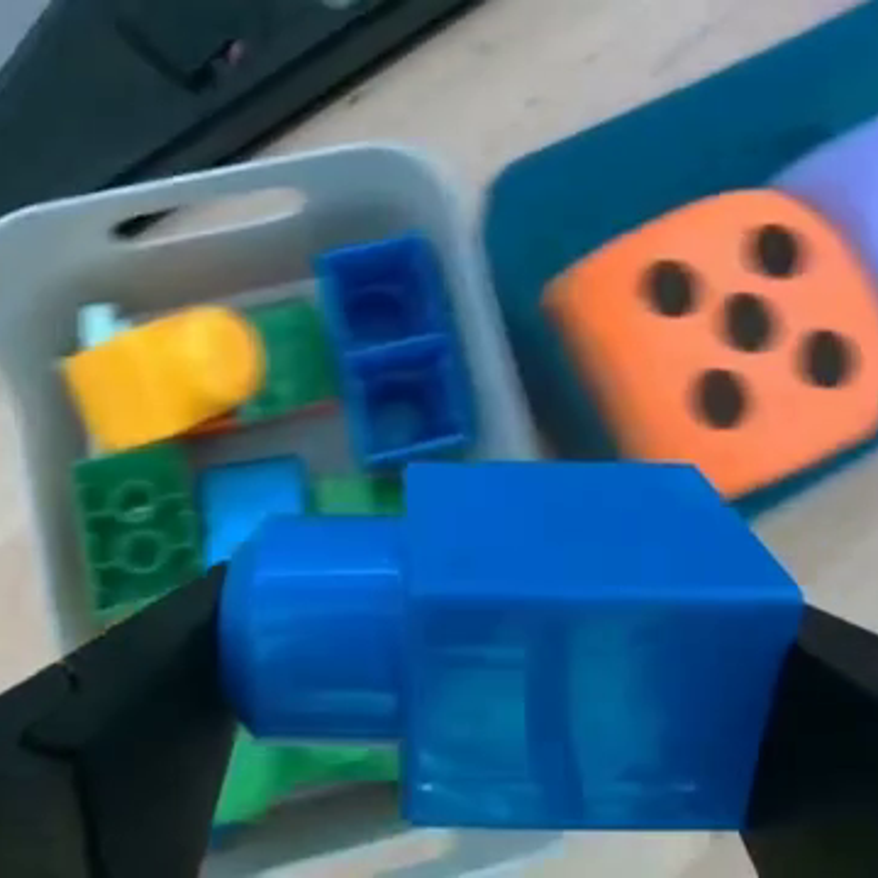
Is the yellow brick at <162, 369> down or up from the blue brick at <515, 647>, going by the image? Up.
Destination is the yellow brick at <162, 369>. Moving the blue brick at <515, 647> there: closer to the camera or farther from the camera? Farther.
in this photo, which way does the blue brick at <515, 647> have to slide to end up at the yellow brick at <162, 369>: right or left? Left.
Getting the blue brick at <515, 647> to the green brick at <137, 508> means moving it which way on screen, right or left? Left.
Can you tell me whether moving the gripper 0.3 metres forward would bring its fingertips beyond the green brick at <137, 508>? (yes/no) Yes.
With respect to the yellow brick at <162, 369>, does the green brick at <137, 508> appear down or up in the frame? Down.
